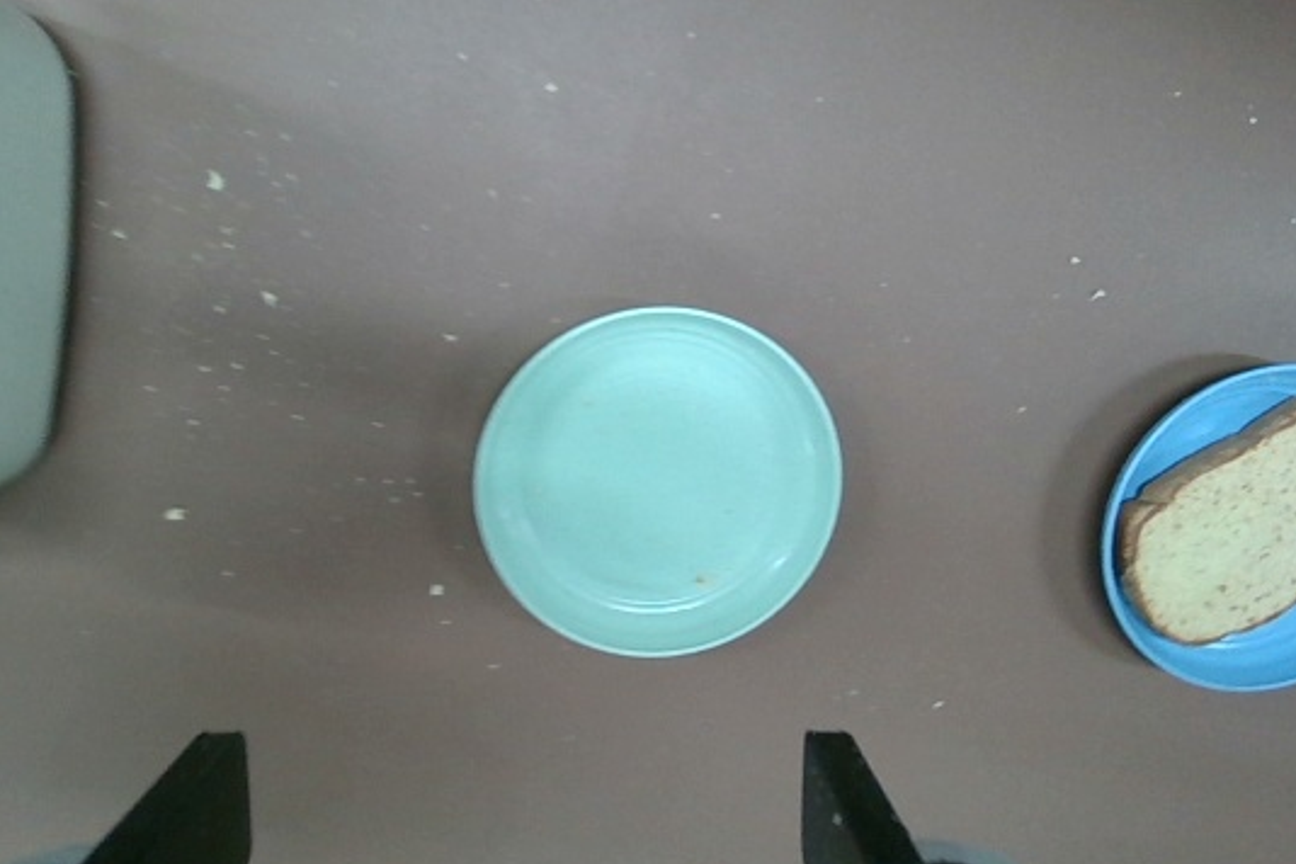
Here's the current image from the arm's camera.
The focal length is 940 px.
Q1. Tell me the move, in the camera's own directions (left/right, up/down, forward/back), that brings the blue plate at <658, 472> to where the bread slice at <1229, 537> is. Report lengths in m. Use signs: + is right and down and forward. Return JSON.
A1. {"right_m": 0.329, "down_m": 0.039, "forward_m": 0.008}

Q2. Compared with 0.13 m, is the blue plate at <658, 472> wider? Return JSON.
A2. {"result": true}

